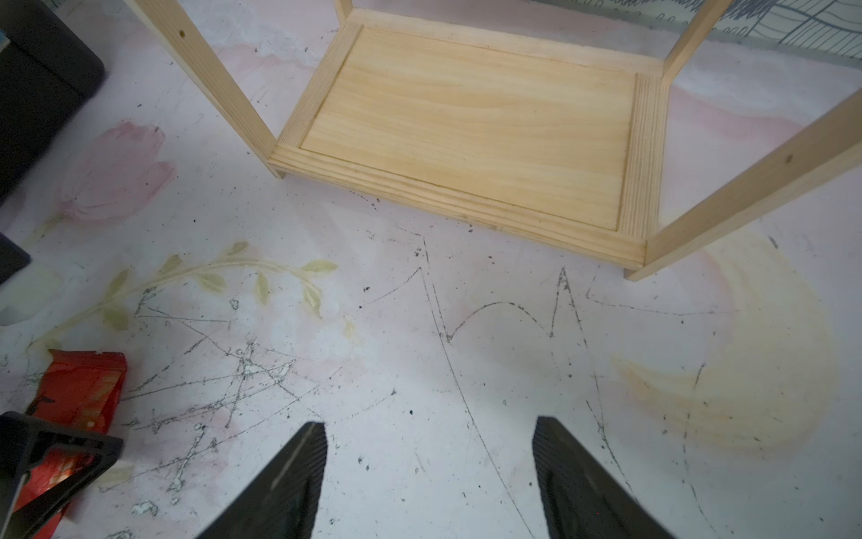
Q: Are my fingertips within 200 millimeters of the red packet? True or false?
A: False
